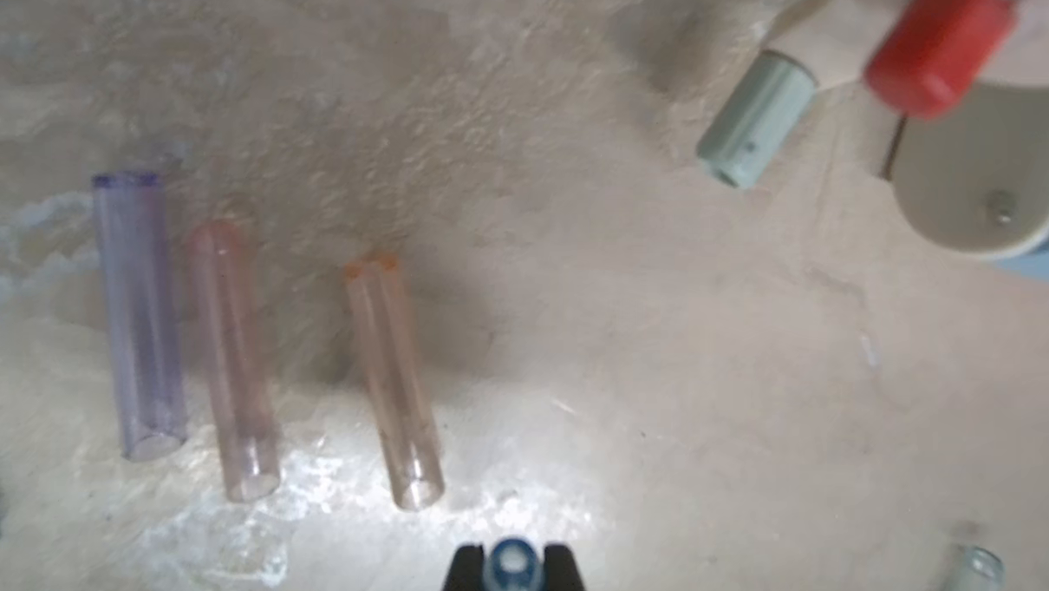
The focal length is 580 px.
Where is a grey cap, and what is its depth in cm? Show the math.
Location: (772, 98)
Endpoints: (727, 100), (784, 139)
Size in pixels = sqrt((784 - 727)^2 + (139 - 100)^2) = 69 px
Physical size ≈ 1.1 cm
Depth = focal length * physical size / size in pixels = 580 * 1.1 / 69 = 9.2 cm
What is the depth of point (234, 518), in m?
0.11
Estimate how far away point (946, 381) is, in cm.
13.6
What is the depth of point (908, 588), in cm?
14.8
